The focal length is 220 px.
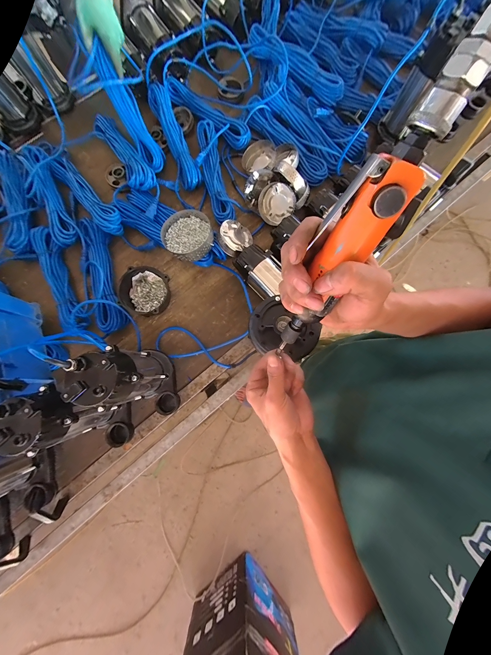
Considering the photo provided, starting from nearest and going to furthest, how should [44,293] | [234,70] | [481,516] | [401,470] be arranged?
[481,516] < [401,470] < [44,293] < [234,70]

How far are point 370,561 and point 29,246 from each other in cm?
100.2

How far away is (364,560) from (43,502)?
0.65m

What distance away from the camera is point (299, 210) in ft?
2.20

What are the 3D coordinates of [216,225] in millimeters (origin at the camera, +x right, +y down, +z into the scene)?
(-90, -311, 680)

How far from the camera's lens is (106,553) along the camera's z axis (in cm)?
126.9

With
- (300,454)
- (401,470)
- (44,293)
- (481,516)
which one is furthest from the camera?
(44,293)

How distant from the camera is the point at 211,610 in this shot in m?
1.02

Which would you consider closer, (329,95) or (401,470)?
(401,470)

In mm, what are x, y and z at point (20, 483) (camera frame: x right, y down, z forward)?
(-504, 348, 497)

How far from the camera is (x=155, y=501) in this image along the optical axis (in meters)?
1.28

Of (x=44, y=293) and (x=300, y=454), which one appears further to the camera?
(x=44, y=293)

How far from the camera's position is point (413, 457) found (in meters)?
0.23

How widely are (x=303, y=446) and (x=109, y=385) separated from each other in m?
0.31

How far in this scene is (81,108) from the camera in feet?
2.64

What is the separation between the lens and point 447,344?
0.855 ft

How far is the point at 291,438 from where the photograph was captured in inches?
11.10

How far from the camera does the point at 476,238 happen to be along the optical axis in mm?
1632

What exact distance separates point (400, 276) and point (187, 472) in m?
1.91

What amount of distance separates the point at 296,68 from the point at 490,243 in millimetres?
1887

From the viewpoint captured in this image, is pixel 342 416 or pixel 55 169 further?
pixel 55 169

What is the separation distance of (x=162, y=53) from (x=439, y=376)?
1144mm

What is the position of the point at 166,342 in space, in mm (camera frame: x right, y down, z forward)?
(-221, 43, 624)
